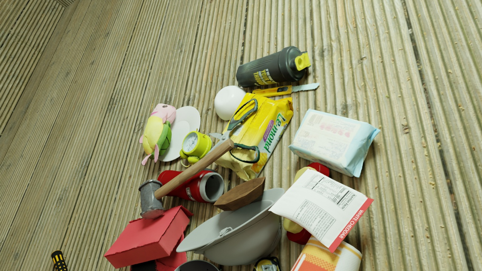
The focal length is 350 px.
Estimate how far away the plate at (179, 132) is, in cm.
115.5
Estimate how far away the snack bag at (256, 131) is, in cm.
92.3
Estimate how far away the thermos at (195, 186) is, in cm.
95.8
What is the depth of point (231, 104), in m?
1.03
